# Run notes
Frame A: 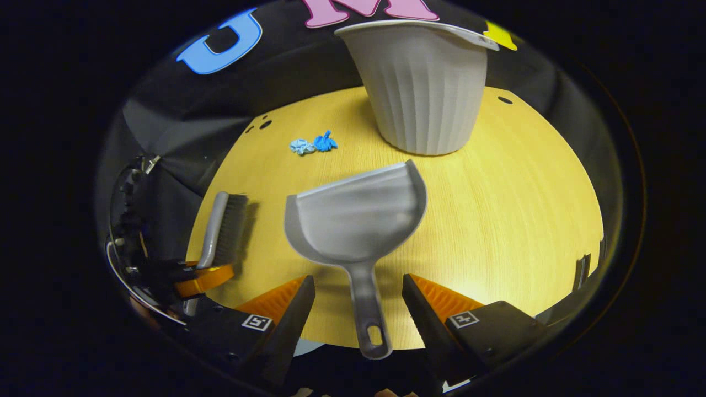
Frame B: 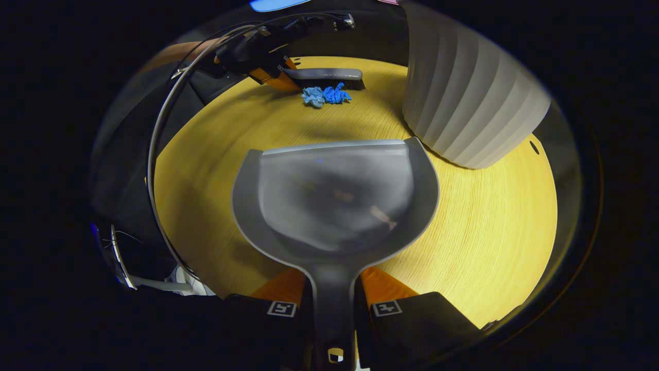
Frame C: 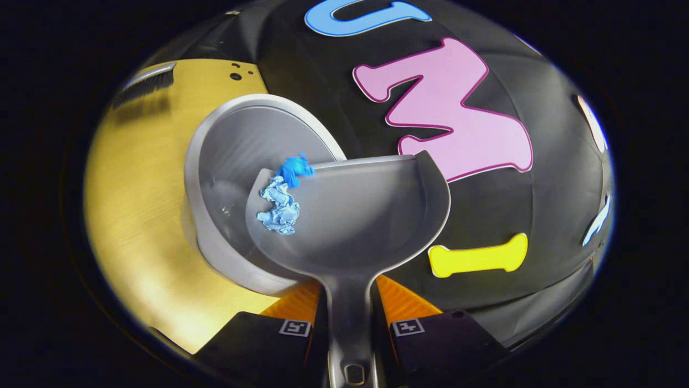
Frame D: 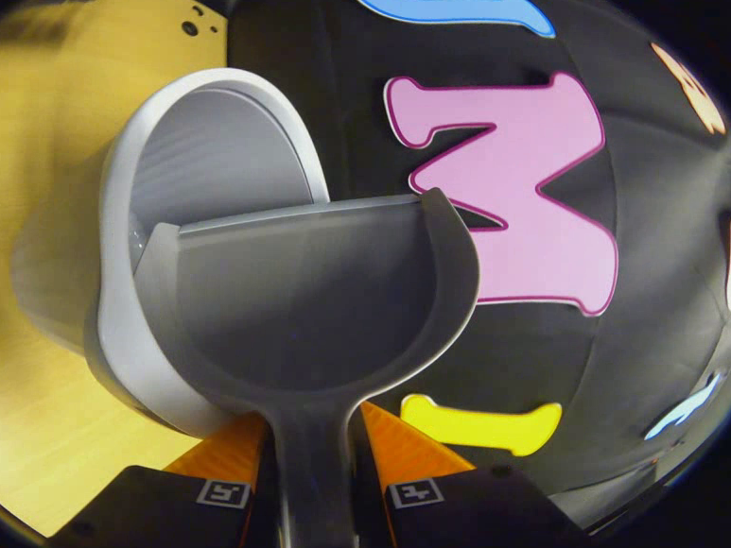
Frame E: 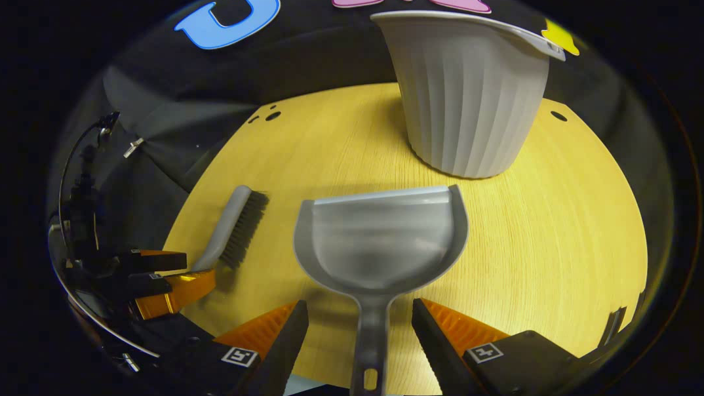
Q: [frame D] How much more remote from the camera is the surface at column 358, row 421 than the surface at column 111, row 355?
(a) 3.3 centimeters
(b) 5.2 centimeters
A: (b) 5.2 centimeters
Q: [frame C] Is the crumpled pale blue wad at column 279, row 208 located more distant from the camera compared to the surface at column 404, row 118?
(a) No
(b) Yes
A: (a) No
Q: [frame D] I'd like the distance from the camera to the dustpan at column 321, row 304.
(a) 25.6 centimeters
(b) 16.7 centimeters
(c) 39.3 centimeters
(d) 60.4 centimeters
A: (b) 16.7 centimeters
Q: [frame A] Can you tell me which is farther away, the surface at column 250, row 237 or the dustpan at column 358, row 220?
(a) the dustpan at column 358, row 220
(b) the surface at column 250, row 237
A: (b) the surface at column 250, row 237
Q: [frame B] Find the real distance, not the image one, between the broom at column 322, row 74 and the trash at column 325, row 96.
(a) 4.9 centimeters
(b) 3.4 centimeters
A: (a) 4.9 centimeters
